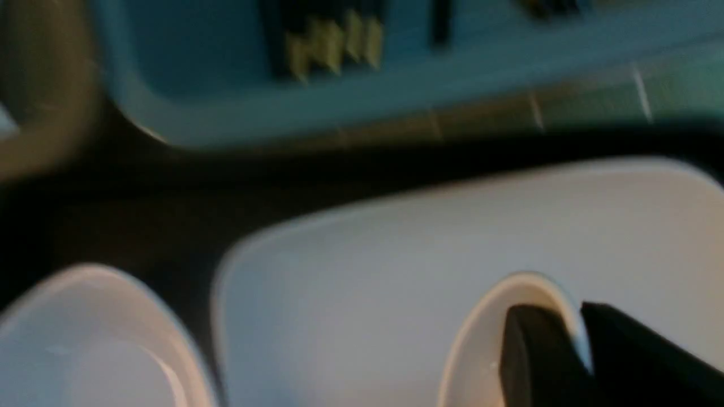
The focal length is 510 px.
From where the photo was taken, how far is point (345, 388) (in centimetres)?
23.6

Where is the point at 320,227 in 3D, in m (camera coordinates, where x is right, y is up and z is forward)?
(-0.024, -0.007, 0.238)

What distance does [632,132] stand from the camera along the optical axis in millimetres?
209

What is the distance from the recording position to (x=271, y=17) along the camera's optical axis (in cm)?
22.5

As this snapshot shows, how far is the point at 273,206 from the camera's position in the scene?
0.792ft

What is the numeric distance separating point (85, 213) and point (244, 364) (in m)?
0.11

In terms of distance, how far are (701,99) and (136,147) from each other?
25.2 cm

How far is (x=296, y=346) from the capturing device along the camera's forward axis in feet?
0.79

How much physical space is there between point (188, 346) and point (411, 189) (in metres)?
0.12

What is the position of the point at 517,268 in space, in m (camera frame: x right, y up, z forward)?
(0.063, -0.024, 0.224)

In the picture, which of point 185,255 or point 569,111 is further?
point 185,255

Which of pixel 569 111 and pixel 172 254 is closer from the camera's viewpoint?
pixel 569 111

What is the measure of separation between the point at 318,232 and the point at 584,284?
0.12 m

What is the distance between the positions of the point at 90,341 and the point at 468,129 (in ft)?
0.67

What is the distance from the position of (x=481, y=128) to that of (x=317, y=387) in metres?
0.14

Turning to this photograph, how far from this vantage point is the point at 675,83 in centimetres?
20.5

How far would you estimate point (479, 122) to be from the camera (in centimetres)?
22.1

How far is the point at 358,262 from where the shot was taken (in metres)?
0.24

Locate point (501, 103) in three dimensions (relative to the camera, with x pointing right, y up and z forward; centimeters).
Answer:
(5.5, 4.7, 21.9)

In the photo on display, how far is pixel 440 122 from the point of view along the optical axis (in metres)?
0.22
